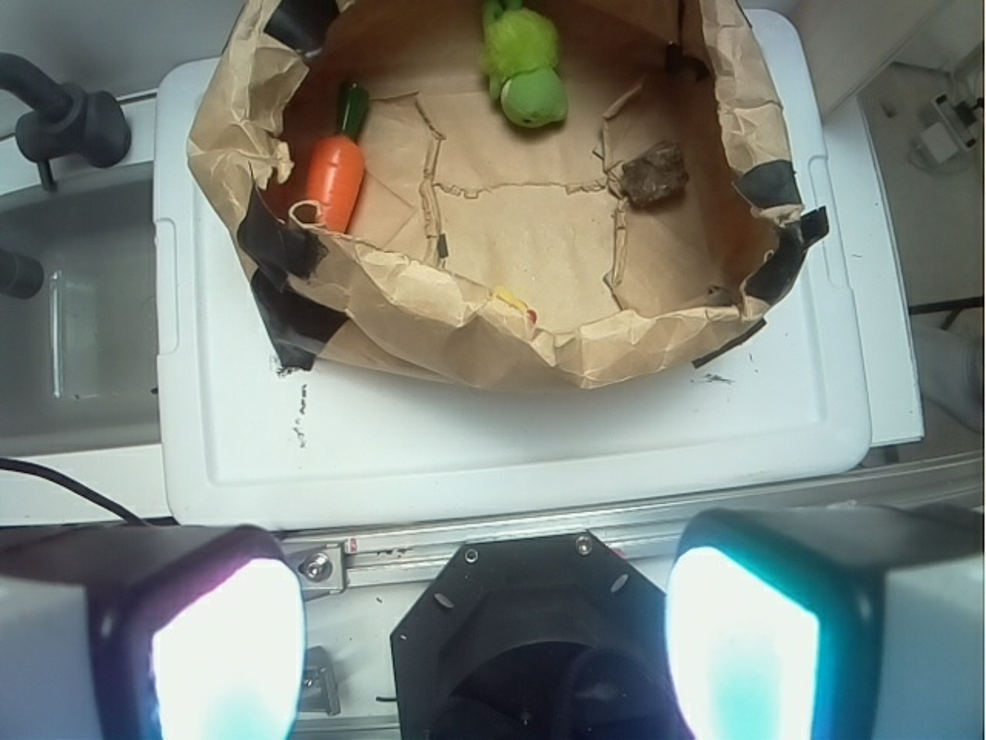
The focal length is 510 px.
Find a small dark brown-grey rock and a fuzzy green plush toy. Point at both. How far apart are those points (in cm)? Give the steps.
Small dark brown-grey rock: at (657, 174), depth ~ 27.6 cm
Fuzzy green plush toy: at (524, 70), depth ~ 27.2 cm
Difference in the image plane ~ 9.3 cm
Depth difference = 27.6 - 27.2 = 0.4 cm
Distance = sqrt(difference in the image plane**2 + depth difference**2) = sqrt(9.3**2 + 0.4**2) = 9.3 cm
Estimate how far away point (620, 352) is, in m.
0.185
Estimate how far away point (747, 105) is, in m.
0.197
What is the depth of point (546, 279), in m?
0.299
